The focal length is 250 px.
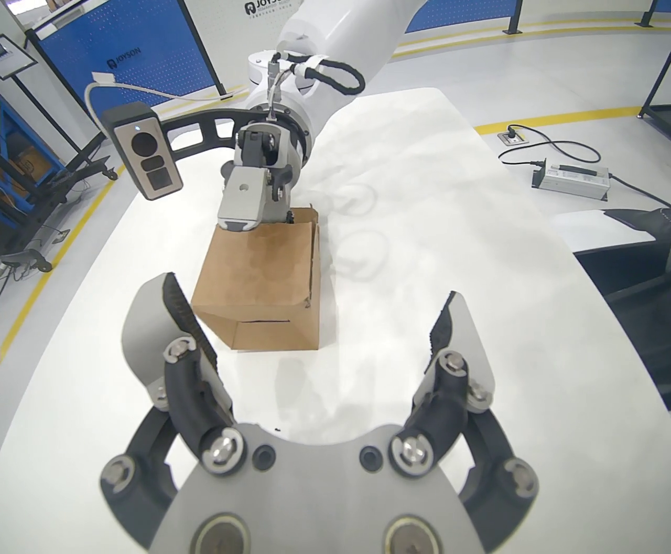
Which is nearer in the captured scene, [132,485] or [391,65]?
[132,485]

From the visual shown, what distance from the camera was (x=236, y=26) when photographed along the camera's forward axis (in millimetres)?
2149

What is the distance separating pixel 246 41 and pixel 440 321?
3.23 metres

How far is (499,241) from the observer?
25.8 centimetres

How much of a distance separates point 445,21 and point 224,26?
217.2 cm

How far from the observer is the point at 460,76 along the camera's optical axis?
1.85m

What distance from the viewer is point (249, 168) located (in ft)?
0.49

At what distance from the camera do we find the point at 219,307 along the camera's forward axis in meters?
0.17

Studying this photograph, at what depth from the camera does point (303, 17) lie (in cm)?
23.2

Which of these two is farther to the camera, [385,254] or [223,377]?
[385,254]

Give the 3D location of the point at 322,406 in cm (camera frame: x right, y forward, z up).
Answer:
(0.1, 19.5, -9.8)

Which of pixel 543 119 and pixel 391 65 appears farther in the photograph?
pixel 391 65

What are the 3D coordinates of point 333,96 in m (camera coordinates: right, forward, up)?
(0.014, 0.253, 0.192)

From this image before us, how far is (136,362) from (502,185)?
39.4 centimetres

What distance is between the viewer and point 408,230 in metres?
0.29

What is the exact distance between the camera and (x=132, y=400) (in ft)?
0.74

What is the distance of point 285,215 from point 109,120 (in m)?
0.14

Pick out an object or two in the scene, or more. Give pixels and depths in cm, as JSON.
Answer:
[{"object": "carton", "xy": [257, 277], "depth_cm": 17.4}]
